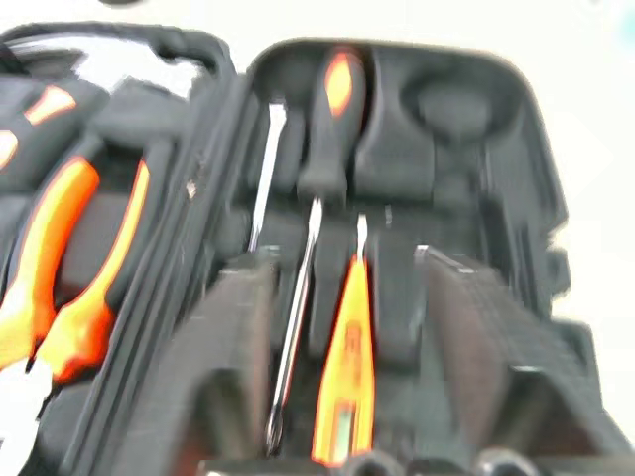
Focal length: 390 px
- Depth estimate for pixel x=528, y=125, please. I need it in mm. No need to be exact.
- It's about 177 mm away.
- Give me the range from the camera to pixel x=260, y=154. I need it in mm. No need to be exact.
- That's 182 mm.
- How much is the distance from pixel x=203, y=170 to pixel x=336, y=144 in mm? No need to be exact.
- I'd say 60 mm.
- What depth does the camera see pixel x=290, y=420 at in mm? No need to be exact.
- Somewhere near 129 mm.
